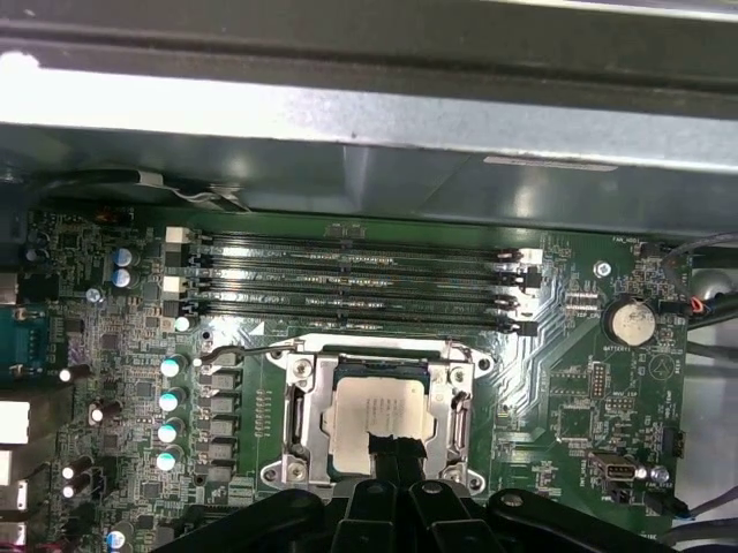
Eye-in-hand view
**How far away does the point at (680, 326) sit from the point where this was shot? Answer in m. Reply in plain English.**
I'd estimate 0.215 metres.

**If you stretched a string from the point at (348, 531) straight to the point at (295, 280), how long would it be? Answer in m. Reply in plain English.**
Close to 0.129 metres.

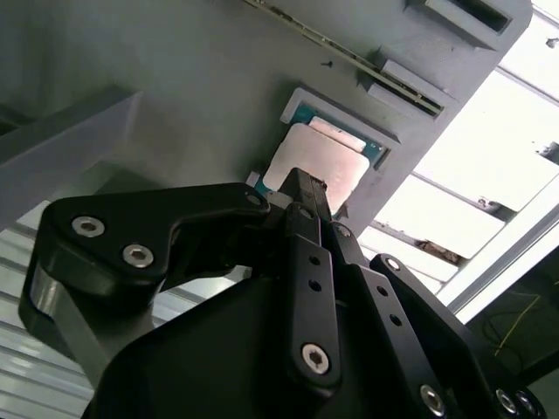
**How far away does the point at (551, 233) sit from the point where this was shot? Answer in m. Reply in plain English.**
I'd estimate 0.199 metres.

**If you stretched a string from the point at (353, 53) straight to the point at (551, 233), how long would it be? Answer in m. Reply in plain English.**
Close to 0.158 metres.

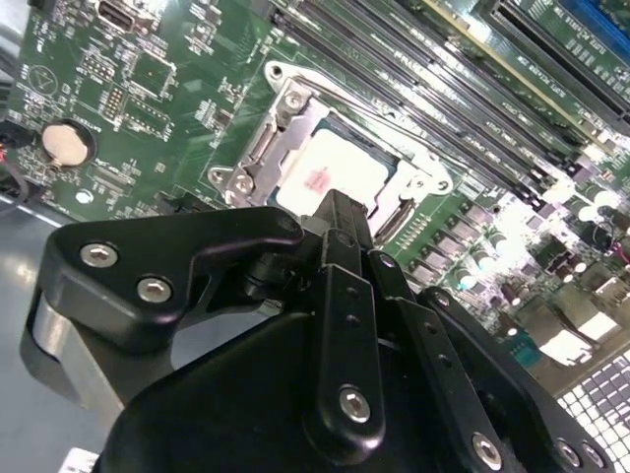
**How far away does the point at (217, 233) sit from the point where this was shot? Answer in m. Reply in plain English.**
I'd estimate 0.095 metres.

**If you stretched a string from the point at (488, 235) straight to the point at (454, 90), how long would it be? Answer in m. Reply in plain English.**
Close to 0.079 metres.

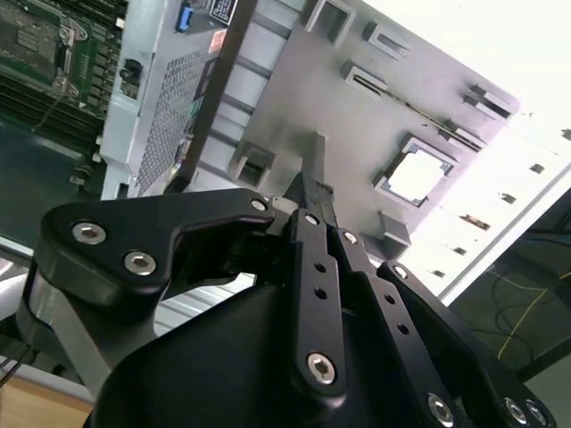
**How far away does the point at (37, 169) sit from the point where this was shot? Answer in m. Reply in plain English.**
I'd estimate 0.333 metres.

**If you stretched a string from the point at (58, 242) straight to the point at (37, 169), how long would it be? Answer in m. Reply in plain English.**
Close to 0.332 metres.

